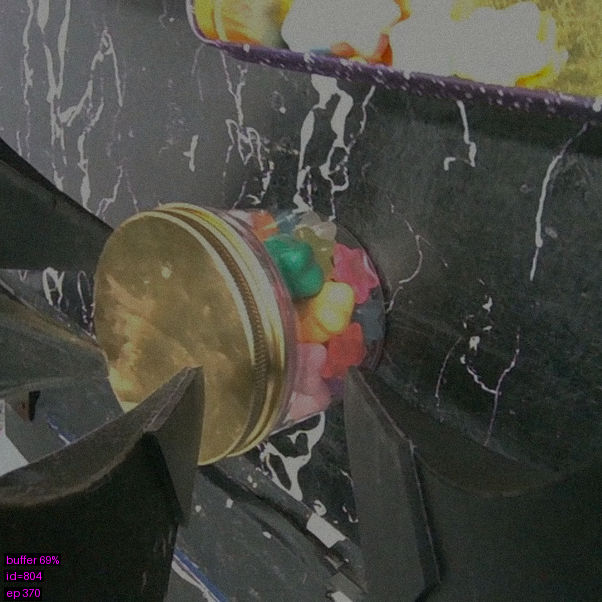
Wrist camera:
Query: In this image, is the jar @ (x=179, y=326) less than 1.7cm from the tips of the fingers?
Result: no
